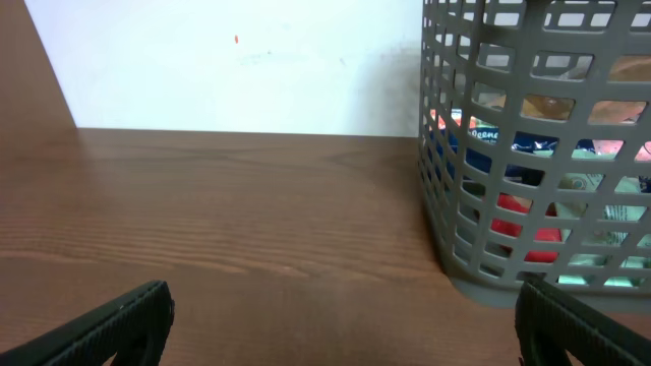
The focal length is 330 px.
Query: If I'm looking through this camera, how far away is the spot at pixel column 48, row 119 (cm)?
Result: 61.0 cm
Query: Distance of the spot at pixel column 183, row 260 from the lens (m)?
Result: 0.334 m
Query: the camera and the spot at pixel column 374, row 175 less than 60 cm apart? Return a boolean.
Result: True
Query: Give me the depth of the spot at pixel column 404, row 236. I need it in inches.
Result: 14.6 in
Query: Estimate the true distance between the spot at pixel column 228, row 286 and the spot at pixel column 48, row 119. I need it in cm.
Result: 56.9 cm
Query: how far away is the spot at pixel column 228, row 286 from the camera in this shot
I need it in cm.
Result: 30.7 cm
